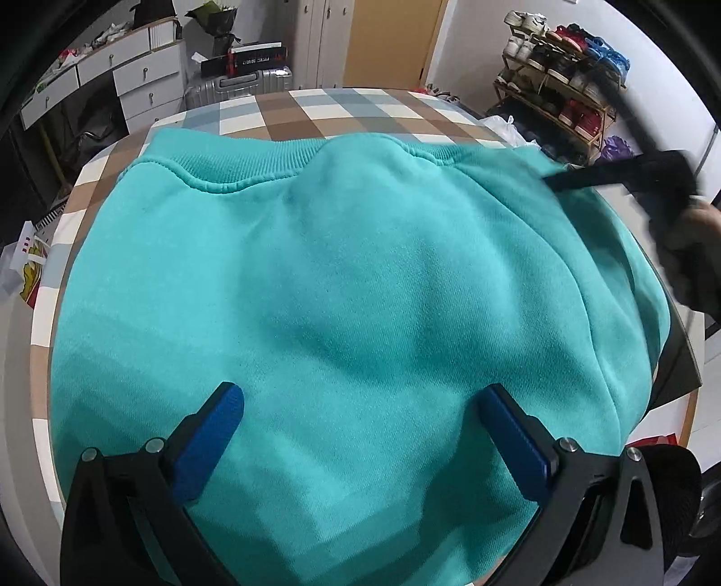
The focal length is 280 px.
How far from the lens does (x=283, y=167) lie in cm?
16.6

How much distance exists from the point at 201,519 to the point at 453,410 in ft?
0.38

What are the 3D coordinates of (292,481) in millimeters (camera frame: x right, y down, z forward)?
(-28, 67, 90)

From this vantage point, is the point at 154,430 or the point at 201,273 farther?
the point at 201,273

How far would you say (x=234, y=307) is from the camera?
124mm

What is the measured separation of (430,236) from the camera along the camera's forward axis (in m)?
0.13

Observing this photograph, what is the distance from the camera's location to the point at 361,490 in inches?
3.61

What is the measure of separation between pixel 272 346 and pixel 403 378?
58mm

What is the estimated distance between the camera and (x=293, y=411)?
0.340ft

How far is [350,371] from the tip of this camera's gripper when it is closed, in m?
0.02

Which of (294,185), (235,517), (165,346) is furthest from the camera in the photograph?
(294,185)

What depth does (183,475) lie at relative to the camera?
58mm

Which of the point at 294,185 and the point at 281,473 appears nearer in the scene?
the point at 281,473

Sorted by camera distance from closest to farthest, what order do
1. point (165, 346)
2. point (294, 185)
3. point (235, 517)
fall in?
point (235, 517) → point (165, 346) → point (294, 185)

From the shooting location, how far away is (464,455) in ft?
0.33

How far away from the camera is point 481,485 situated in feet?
0.30

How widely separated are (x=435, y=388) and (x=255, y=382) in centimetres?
7.6

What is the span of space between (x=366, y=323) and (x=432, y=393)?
1.58 inches

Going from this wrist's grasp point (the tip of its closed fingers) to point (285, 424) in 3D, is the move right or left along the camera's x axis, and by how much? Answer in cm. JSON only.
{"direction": "left", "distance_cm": 3.1}

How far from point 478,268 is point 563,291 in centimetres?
5.0

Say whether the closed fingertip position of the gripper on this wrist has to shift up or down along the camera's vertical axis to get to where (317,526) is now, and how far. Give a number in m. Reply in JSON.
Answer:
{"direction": "down", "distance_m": 0.050}

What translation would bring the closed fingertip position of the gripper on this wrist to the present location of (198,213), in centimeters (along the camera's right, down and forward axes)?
(-10.7, -9.6, 2.0)

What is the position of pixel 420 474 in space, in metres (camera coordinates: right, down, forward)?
(0.023, 0.068, 0.096)

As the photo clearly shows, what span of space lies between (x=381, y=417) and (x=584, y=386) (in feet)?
0.34

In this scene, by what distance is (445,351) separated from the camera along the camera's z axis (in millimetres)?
113

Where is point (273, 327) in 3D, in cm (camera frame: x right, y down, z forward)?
(-4.0, 0.9, 11.8)
